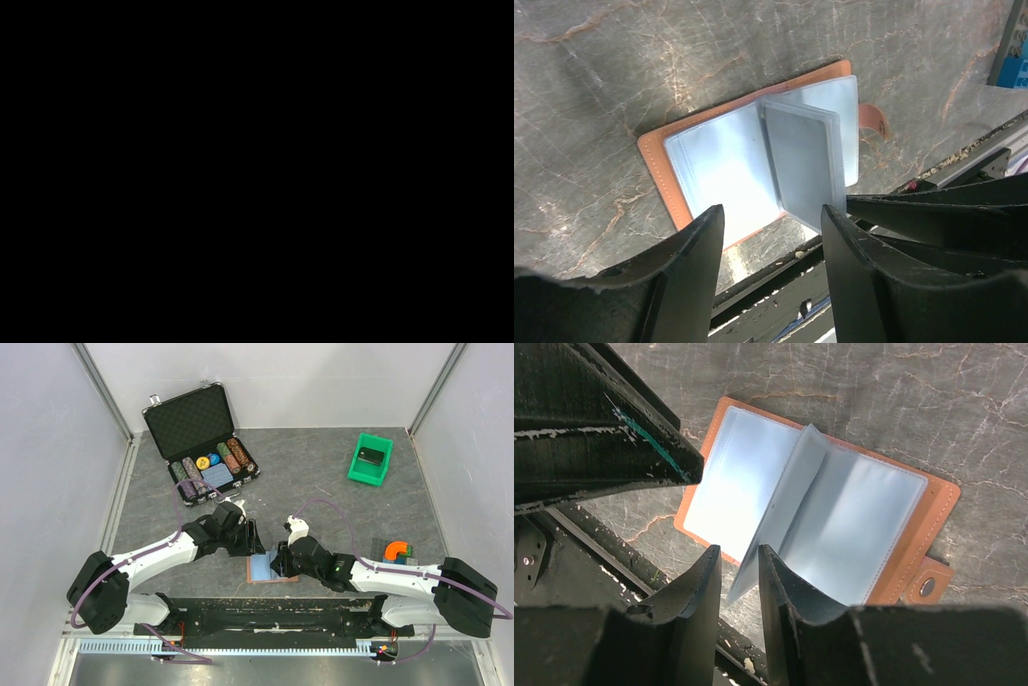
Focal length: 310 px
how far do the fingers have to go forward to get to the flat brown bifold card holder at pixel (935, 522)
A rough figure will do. About 2 centimeters
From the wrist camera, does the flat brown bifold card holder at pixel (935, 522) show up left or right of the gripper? Right
